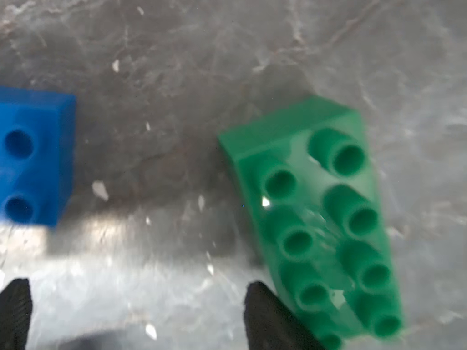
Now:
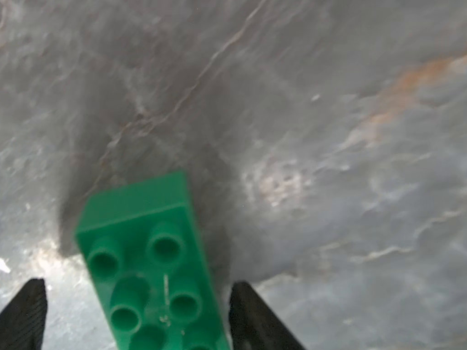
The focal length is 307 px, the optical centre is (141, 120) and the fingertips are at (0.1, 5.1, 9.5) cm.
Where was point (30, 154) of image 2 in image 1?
[167, 68]
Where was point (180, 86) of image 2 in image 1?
[343, 17]
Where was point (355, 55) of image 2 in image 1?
out of view
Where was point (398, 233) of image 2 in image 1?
out of view
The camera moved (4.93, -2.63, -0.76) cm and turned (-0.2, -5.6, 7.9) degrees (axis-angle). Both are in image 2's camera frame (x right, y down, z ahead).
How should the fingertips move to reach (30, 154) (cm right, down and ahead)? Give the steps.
Match in image 1: (167, 68)
Lens distortion: small
With the camera's turn undone = (167, 68) rotated by (0.2, 5.6, -7.9) degrees = (190, 61)
Disparity in x = 190 - 30 = 160 px
Pixels from centre = 190 - 141 = 49 px
Depth = (focal length * move right - pixels from centre * move ahead) / disparity = (307 * 4.93 - 49 * (-0.76)) / 160 = (1513.51 - (-37.24)) / 160 = 1550.75 / 160 = 9.7 cm
Right of the camera = (x - centre x) * depth / focal length = (30 - 141) * 9.7 / 307 = -3.5 cm
Down from the camera = (y - centre y) * depth / focal length = (154 - 120) * 9.7 / 307 = 1.1 cm
Offset = (right, down, depth) - fingertips = (-3.5, 1.1, 9.7) - (0.1, 5.1, 9.5) = (-3.6, -4.0, 0.2) cm
Would the fingertips close on that exact spot? no
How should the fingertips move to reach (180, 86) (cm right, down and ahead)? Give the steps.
Match in image 1: (343, 17)
Lens distortion: small
With the camera's turn undone = (343, 17) rotated by (0.2, 5.6, -7.9) degrees = (371, -23)
Disparity in x = 371 - 180 = 191 px
Pixels from centre = 371 - 141 = 230 px
Depth = (focal length * move right - pixels from centre * move ahead) / disparity = (307 * 4.93 - 230 * (-0.76)) / 191 = (1513.51 - (-174.8)) / 191 = 1688.31 / 191 = 8.8 cm
Right of the camera = (x - centre x) * depth / focal length = (180 - 141) * 8.8 / 307 = 1.1 cm
Down from the camera = (y - centre y) * depth / focal length = (86 - 120) * 8.8 / 307 = -1.0 cm
Offset = (right, down, depth) - fingertips = (1.1, -1.0, 8.8) - (0.1, 5.1, 9.5) = (1.0, -6.1, -0.7) cm
Would the fingertips close on that exact spot? no
